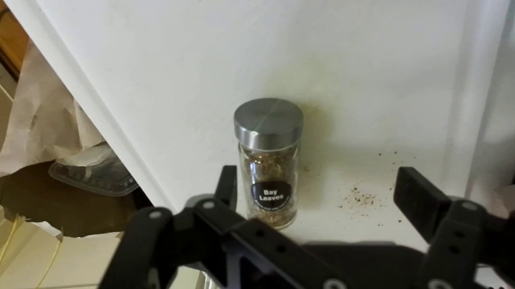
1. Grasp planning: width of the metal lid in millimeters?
Best guess: 43 mm.
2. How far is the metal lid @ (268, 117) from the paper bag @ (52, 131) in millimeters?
Close to 367 mm.
